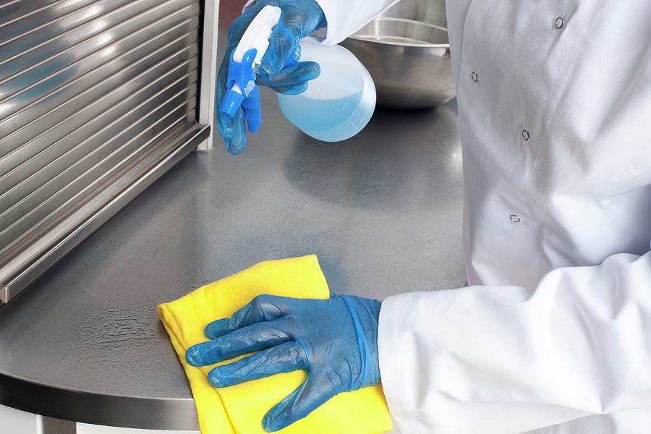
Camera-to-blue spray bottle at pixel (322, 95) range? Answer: about 123 cm
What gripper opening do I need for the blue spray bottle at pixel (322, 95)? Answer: about 10 cm
